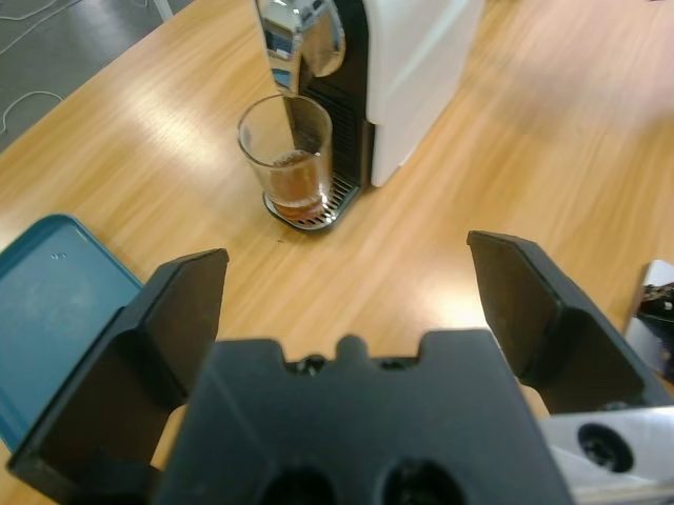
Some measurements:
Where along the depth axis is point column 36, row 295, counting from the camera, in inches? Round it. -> 12 inches
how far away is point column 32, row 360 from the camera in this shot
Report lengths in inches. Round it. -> 11 inches
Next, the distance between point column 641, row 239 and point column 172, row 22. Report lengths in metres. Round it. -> 0.67 metres
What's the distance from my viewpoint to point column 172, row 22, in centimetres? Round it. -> 45 centimetres
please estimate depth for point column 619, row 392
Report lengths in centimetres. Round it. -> 6 centimetres
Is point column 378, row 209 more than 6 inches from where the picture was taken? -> yes
